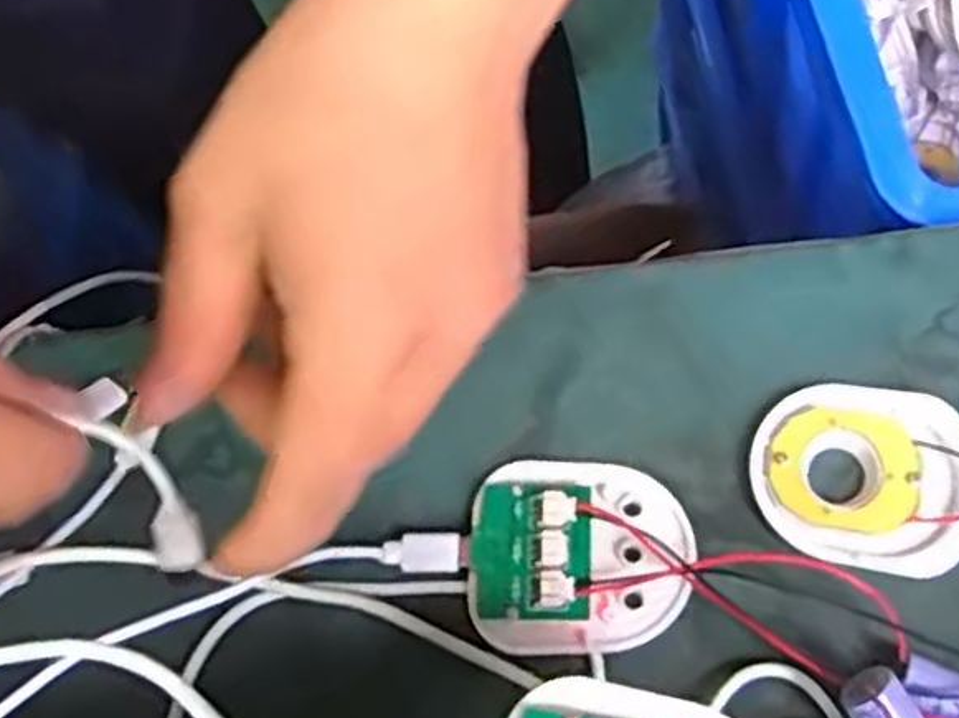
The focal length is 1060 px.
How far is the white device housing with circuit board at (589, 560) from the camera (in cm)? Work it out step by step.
Endpoints: (466, 556), (696, 556)
Physical span: about 6.0 cm
Apparent span = 696 - 466 = 230 px
Depth = focal length * physical span / apparent span = 1060 * 6.0 / 230 = 27.7 cm
